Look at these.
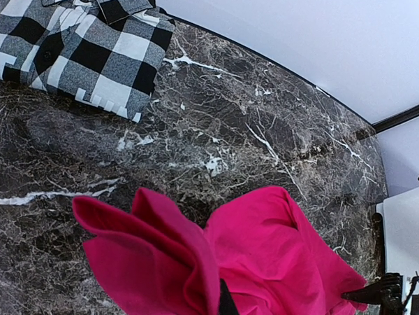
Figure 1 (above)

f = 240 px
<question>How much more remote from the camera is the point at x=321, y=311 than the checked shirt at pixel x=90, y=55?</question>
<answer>4.2 centimeters.</answer>
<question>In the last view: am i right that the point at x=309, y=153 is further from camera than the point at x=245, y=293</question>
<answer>Yep.</answer>
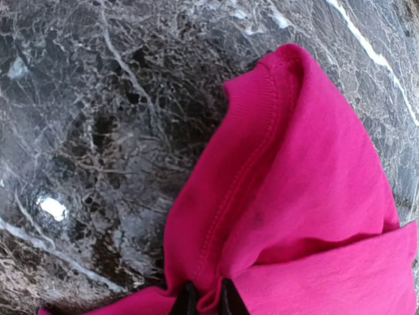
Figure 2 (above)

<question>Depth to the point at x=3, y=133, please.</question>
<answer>6.4 centimeters.</answer>
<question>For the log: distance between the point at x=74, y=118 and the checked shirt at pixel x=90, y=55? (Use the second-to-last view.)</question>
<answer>7.0 centimeters.</answer>
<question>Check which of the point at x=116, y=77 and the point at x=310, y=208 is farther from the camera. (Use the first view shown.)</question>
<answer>The point at x=310, y=208.</answer>
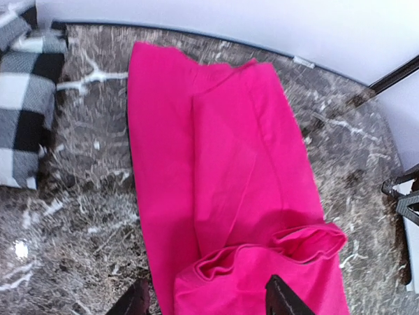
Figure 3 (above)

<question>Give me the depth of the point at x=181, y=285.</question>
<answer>16.7 centimeters.</answer>
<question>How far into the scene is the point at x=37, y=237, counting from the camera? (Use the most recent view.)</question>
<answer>16.2 centimeters.</answer>
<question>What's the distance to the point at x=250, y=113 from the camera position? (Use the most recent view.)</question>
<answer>29.7 centimeters.</answer>
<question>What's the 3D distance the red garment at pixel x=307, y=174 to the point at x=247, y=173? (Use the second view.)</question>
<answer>2.1 centimeters.</answer>
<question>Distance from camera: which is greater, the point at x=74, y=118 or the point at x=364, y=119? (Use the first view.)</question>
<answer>The point at x=364, y=119.</answer>
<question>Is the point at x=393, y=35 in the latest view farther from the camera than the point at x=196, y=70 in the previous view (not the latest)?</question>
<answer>Yep.</answer>
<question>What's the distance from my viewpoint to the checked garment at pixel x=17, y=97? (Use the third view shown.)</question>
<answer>15.5 centimeters.</answer>
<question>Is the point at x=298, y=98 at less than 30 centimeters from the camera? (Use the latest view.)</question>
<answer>Nope.</answer>
